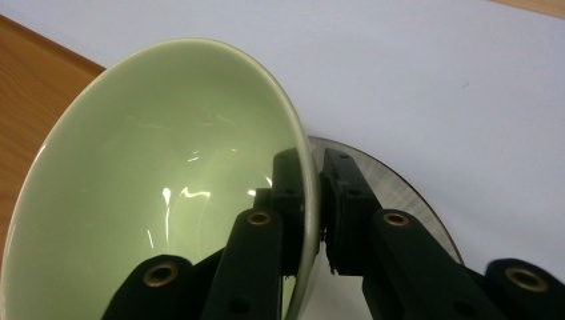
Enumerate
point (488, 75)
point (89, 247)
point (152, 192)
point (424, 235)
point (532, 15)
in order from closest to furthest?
point (424, 235), point (89, 247), point (152, 192), point (488, 75), point (532, 15)

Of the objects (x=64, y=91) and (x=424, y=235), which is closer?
(x=424, y=235)

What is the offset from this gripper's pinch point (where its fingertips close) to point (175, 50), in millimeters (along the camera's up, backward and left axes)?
(55, -14, 55)

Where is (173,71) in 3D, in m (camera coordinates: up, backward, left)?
(0.043, -0.139, 0.052)

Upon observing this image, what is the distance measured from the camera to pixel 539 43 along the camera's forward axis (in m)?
0.238

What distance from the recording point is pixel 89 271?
14.4 centimetres

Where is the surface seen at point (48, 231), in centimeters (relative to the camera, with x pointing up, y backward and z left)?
(-3.3, -13.4, 10.9)

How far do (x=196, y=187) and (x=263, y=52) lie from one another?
0.147 meters

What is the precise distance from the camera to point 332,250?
0.078m

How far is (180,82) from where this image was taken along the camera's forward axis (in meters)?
0.146

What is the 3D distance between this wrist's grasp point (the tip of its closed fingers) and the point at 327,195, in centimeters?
2.7

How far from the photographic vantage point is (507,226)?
18.1 cm

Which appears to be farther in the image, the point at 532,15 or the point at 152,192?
the point at 532,15

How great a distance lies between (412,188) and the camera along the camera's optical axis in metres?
0.159

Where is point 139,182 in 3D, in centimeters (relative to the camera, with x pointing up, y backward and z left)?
(-1.3, -17.0, 8.4)

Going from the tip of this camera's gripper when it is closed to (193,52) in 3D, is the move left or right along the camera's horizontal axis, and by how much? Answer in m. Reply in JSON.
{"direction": "left", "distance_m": 0.047}

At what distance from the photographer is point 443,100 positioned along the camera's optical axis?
0.733 ft

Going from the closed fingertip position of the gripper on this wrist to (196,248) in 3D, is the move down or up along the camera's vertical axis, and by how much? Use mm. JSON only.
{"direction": "down", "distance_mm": 45}

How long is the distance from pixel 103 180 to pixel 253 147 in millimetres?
86

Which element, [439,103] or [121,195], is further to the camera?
[439,103]

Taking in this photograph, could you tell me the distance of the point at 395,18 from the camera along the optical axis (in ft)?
0.873

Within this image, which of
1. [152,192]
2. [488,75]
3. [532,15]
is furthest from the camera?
[532,15]

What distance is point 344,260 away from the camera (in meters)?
0.076

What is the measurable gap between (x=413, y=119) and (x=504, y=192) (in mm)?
76

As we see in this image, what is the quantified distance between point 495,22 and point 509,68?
0.053 meters

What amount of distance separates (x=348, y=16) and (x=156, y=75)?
203 mm

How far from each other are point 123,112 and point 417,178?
18.8 centimetres
